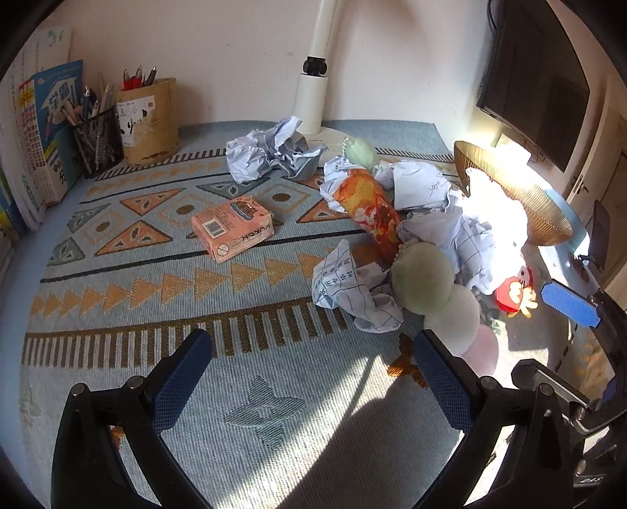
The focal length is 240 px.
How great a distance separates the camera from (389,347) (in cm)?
14.5

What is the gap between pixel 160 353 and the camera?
11.9 cm

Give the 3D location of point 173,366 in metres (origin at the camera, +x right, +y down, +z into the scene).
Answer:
(-0.050, 0.038, 0.071)

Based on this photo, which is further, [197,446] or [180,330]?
[180,330]

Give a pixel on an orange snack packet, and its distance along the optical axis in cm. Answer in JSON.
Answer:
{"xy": [370, 210], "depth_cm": 17.3}

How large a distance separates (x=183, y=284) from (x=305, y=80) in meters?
0.316

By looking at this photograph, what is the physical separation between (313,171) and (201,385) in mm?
229

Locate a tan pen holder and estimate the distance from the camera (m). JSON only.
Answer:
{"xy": [151, 123], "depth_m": 0.228}

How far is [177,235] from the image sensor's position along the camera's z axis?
0.186 meters

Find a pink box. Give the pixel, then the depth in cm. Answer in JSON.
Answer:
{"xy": [233, 229], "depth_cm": 17.0}

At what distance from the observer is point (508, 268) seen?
0.140 metres

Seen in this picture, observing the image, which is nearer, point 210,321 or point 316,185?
point 210,321

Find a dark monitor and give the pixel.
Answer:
[537,94]

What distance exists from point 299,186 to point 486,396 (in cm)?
25.3

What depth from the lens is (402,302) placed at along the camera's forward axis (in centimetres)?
12.6

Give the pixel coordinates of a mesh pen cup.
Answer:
[98,141]

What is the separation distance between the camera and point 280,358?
13.2 centimetres

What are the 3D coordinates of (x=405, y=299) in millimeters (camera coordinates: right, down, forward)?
(52, 21, 125)

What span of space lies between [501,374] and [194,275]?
0.837ft

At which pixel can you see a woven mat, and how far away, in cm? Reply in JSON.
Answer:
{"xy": [165, 302], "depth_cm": 14.3}

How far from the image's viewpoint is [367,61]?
32.5 centimetres

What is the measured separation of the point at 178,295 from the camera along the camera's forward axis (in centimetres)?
14.9

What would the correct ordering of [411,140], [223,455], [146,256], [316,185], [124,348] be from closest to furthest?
1. [223,455]
2. [124,348]
3. [146,256]
4. [316,185]
5. [411,140]
